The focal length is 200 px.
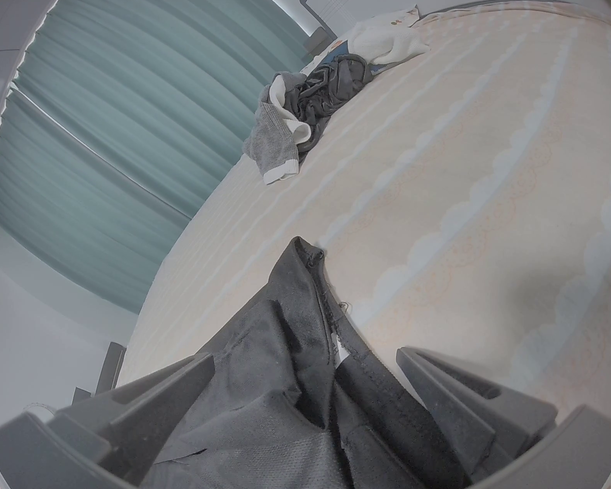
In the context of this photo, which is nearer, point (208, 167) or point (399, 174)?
point (399, 174)

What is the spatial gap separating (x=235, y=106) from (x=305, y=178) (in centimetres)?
143.0

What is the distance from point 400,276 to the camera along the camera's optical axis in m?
0.111

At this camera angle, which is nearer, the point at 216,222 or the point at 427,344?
the point at 427,344

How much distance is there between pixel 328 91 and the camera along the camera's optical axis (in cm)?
35.0

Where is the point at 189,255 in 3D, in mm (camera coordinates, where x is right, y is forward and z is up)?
(-384, 604, -34)

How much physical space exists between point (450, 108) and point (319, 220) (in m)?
0.179

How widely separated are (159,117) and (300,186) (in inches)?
62.79

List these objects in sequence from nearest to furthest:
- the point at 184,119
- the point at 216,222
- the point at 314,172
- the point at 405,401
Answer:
the point at 405,401, the point at 314,172, the point at 216,222, the point at 184,119

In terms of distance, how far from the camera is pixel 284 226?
24.1 cm

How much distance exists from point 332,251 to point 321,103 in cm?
36.4

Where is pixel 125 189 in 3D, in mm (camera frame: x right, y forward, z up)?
(-1480, 1279, 480)

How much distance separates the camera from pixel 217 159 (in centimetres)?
142.9

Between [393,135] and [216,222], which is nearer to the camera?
[393,135]

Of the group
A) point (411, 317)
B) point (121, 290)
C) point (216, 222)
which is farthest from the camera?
point (121, 290)

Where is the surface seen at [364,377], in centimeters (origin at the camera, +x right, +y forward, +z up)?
(3.0, 8.6, -6.6)

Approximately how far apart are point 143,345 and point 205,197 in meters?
1.314

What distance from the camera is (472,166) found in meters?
0.110

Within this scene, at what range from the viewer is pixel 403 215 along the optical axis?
133 mm

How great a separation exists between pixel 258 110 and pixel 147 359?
25.58 inches

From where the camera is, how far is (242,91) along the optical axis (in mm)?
1212

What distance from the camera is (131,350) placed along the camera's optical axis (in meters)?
0.671

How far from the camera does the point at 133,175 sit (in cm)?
125.4
